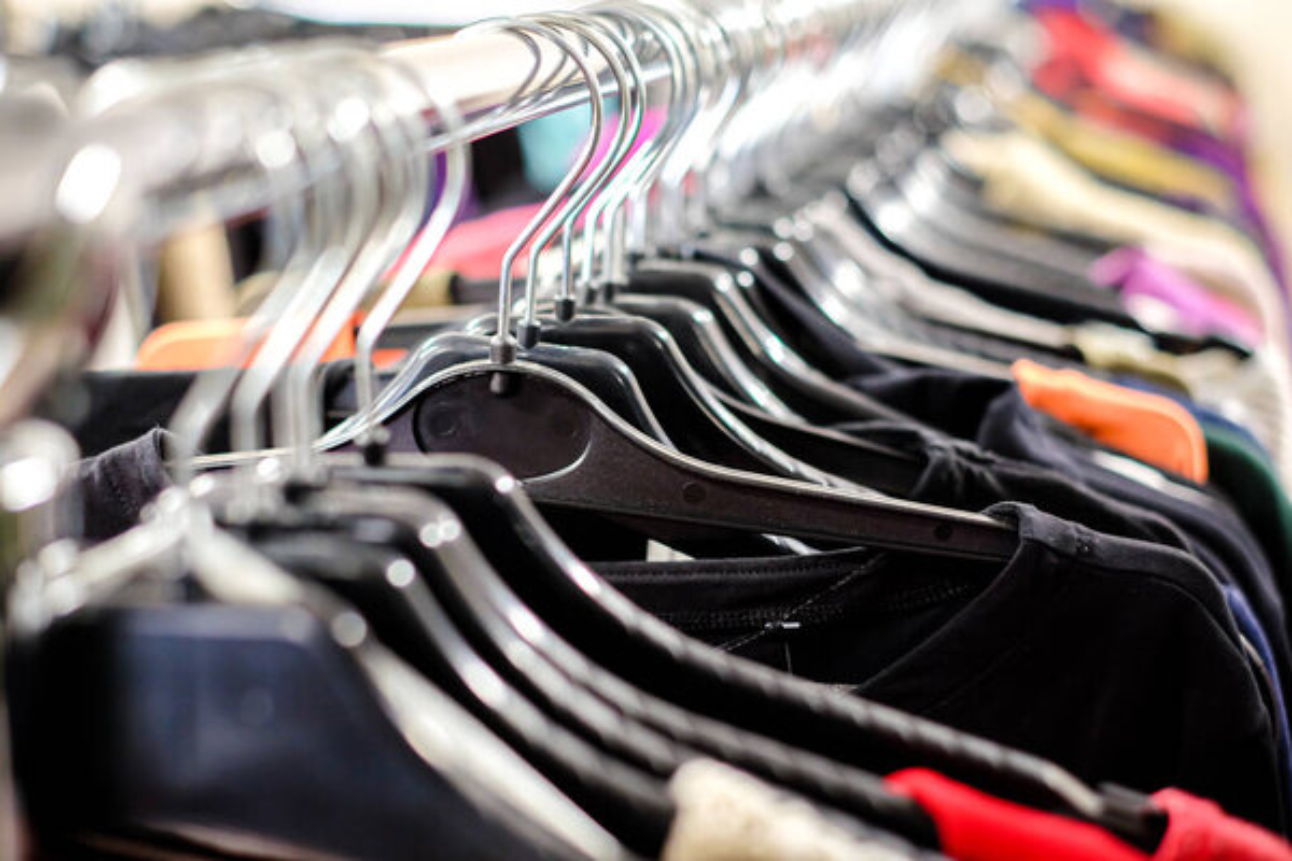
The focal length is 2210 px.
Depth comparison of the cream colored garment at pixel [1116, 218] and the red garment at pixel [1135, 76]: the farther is the red garment.
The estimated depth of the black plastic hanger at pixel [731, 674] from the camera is 0.68 metres.
